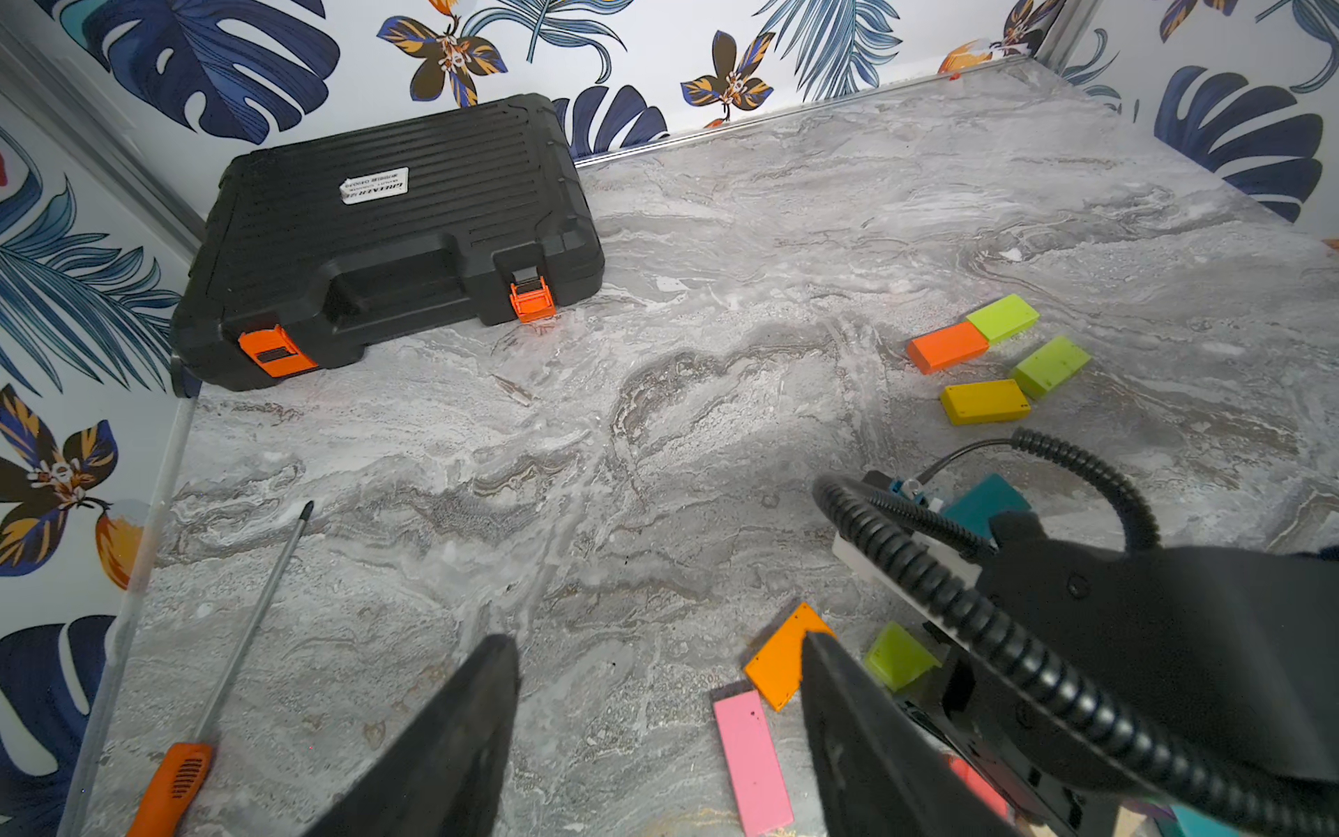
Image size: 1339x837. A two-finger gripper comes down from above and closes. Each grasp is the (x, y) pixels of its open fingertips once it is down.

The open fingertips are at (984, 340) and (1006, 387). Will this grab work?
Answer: No

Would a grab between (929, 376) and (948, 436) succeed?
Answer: No

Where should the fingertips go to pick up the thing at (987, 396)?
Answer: [[967, 381], [994, 435]]

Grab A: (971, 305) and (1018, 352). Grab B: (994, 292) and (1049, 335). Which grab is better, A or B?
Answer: A

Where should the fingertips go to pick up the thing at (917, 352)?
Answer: [[951, 317], [994, 362]]

